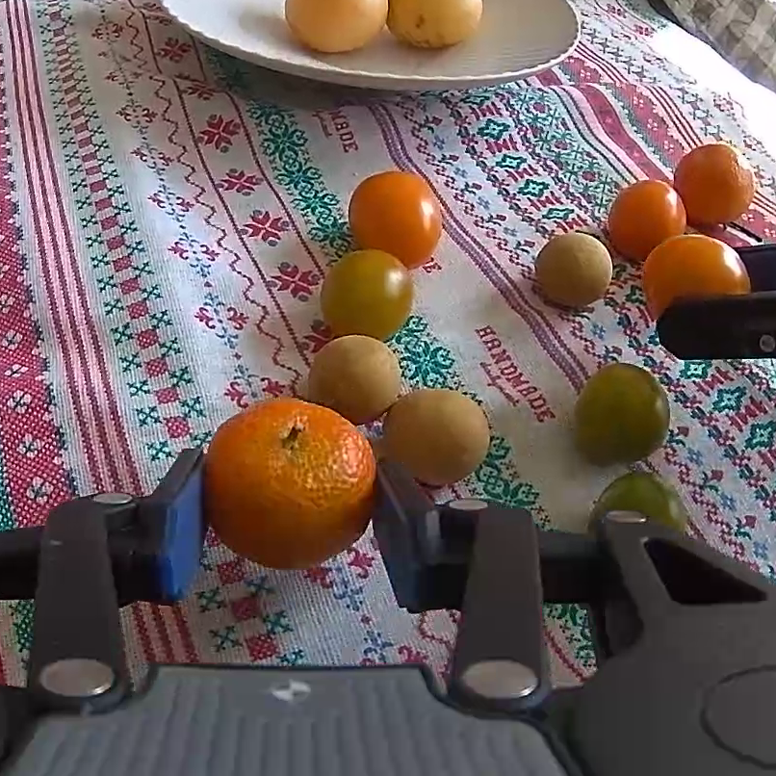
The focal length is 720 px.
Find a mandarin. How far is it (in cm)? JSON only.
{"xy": [290, 481], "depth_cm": 13.4}
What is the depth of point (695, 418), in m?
0.208
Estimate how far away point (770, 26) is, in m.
0.385
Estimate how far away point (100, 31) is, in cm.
35.2
